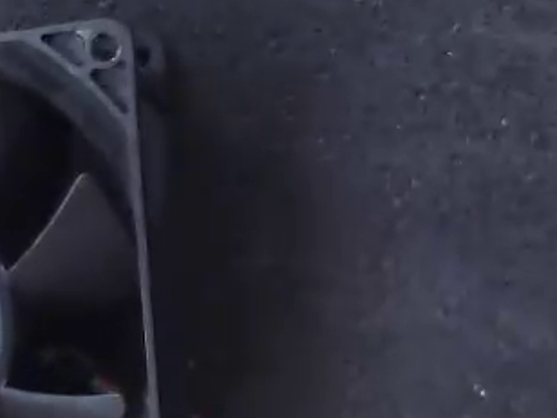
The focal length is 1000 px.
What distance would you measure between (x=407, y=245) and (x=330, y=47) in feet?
0.13

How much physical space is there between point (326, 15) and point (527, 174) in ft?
0.16

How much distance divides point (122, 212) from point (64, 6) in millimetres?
49

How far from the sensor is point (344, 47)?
18.6 centimetres

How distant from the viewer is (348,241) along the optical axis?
0.619ft

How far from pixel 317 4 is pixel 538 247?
6.3 cm

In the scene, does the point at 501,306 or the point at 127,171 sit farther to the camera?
the point at 501,306

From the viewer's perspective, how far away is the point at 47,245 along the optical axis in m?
0.17

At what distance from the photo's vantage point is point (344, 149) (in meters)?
0.19

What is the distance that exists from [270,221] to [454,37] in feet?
0.16

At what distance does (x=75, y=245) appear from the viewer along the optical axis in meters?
0.17

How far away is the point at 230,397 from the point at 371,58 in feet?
0.23

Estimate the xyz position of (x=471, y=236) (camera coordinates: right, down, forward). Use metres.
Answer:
(0.036, 0.005, 0.187)

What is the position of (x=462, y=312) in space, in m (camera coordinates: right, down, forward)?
(0.035, 0.020, 0.188)

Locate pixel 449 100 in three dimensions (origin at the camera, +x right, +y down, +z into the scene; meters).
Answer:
(0.032, -0.021, 0.185)

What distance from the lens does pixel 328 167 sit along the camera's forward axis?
0.615 feet

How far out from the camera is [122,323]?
17.0 centimetres

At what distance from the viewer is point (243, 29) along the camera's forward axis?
0.611 feet

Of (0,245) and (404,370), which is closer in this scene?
(0,245)

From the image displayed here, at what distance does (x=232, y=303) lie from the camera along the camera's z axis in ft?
0.63

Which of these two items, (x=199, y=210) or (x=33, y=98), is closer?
(x=33, y=98)
